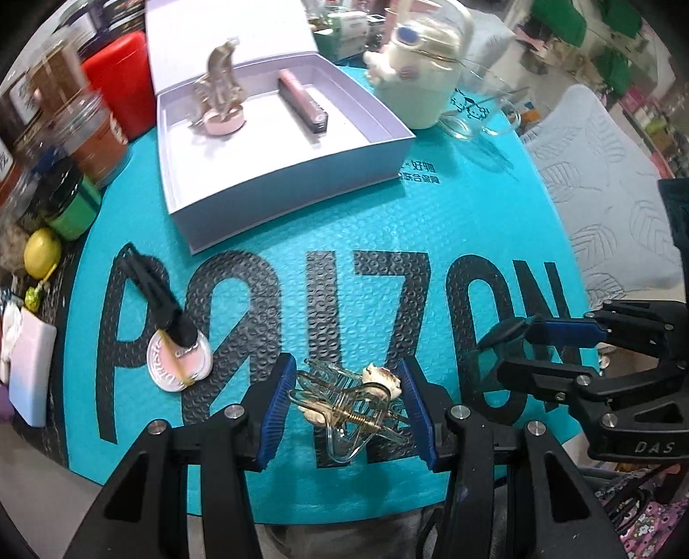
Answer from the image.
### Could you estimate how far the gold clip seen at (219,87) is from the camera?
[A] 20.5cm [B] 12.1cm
A

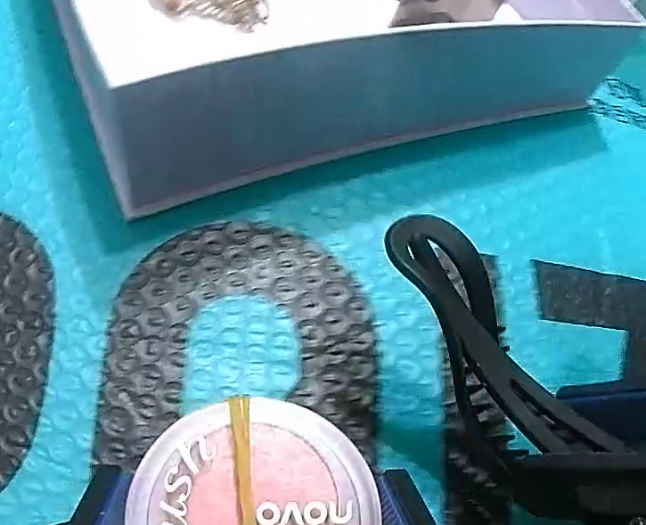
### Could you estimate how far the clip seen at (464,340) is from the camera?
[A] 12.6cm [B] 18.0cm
A

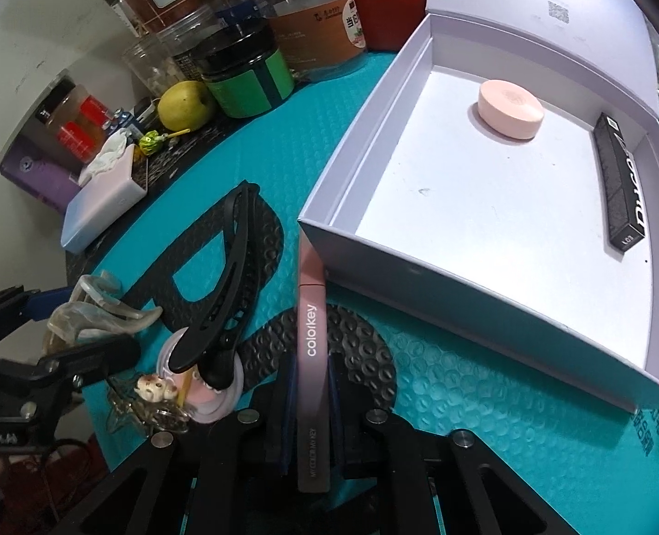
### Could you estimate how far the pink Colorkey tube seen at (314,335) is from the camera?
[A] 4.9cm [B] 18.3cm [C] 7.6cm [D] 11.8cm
D

